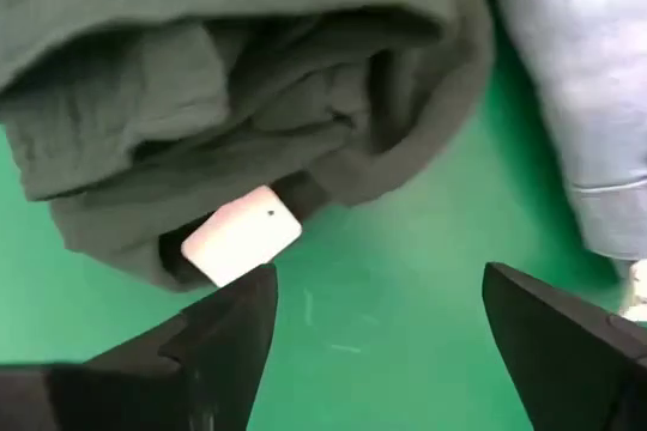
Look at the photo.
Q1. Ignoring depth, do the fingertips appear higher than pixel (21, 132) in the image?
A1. No

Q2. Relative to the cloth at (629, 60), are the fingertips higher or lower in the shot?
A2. Lower

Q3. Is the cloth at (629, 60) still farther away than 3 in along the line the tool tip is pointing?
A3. Yes

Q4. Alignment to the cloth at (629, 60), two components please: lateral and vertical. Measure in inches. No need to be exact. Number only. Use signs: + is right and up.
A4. (5, 2)

